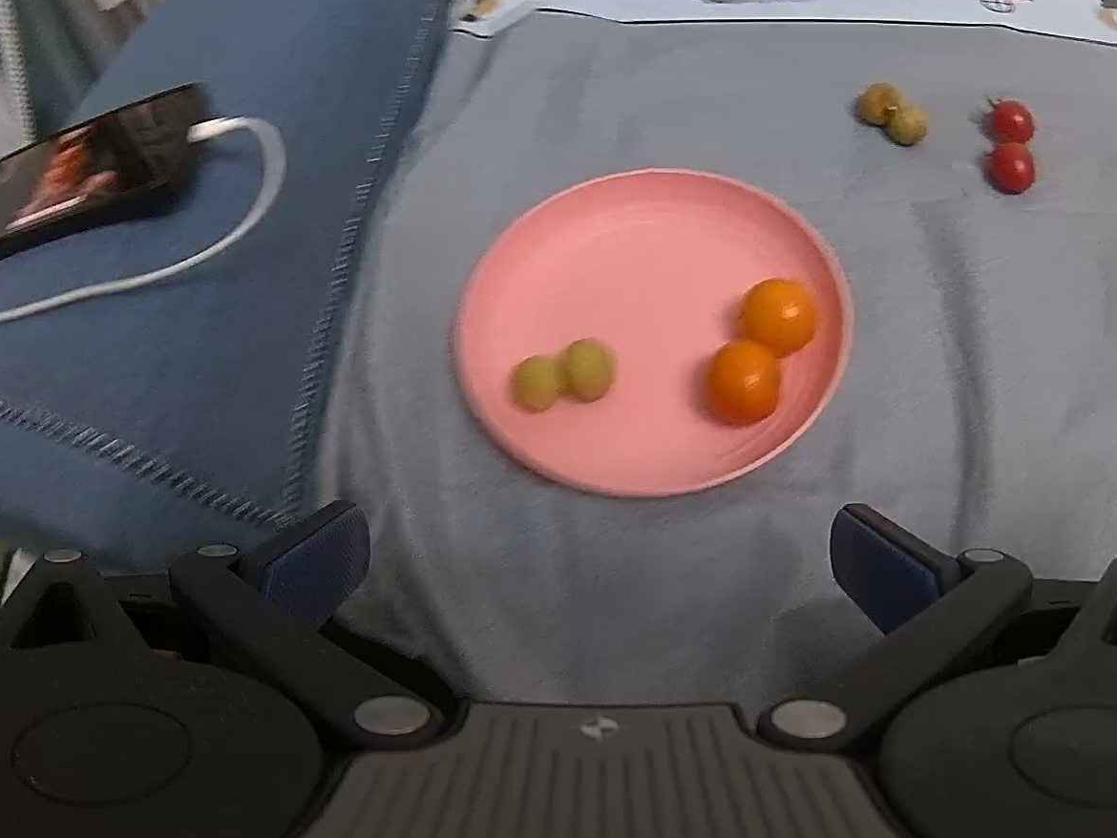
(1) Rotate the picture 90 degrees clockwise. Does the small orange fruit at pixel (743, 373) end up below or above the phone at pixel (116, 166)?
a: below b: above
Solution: a
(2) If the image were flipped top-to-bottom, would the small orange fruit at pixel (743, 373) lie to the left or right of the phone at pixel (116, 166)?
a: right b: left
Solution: a
